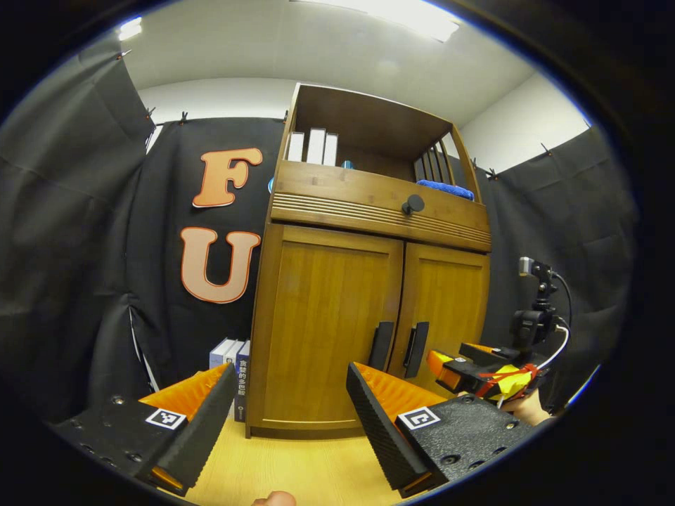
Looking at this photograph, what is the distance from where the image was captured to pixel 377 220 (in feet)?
1.456

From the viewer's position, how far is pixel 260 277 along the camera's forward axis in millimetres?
378

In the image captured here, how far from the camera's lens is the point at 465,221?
49.8 centimetres

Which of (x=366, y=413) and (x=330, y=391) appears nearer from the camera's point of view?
(x=366, y=413)

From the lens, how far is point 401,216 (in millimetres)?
459

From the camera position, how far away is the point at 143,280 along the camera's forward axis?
2.041 feet

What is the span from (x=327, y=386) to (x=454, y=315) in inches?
13.21

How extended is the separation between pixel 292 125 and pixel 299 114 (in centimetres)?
24.6

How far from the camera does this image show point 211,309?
2.418ft

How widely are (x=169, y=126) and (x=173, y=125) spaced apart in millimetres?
22

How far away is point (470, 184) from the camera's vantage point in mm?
574

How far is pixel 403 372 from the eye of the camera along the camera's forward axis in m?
0.416

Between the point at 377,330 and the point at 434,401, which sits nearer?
the point at 434,401

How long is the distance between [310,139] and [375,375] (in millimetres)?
603

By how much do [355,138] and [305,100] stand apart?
0.283 metres

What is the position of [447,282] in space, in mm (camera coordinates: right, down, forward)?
(256, 73, 470)

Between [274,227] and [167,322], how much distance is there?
764mm

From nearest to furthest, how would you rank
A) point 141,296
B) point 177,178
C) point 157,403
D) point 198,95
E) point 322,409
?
1. point 157,403
2. point 322,409
3. point 141,296
4. point 177,178
5. point 198,95

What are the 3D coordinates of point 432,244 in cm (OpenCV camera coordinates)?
(21.3, -2.2, 47.3)

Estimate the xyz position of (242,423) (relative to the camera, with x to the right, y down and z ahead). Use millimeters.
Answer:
(-233, 557, 420)

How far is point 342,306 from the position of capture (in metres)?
0.410

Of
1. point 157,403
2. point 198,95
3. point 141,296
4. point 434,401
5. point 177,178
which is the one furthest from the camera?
point 198,95

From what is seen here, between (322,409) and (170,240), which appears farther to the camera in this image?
(170,240)
